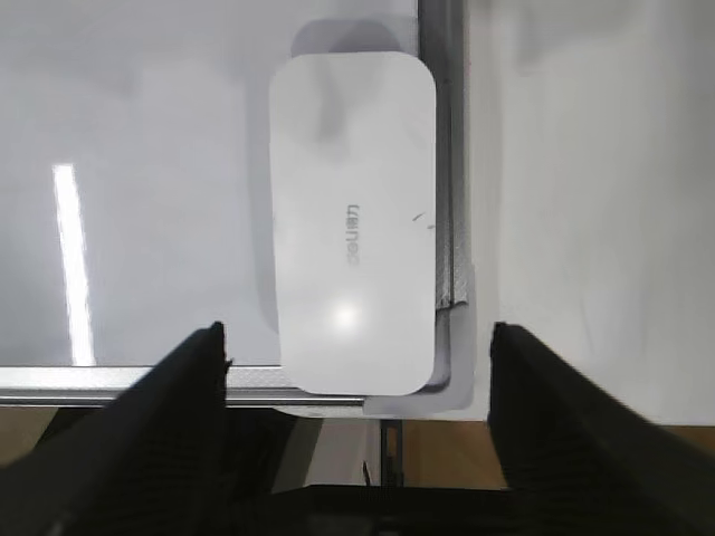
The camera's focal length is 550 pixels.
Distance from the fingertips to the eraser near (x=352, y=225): 3.7 inches.
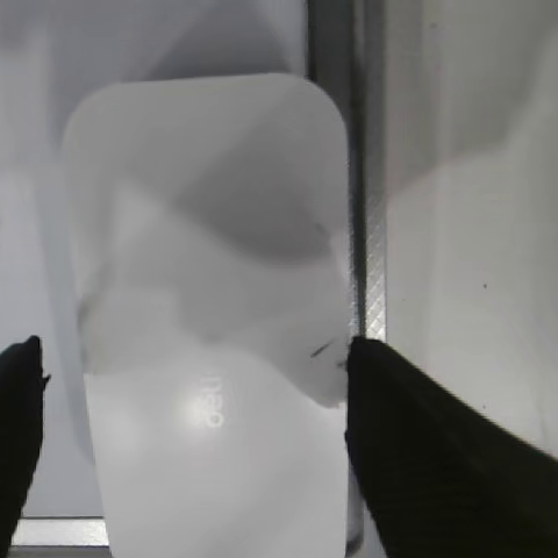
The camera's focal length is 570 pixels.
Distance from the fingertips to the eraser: 0.7 inches.
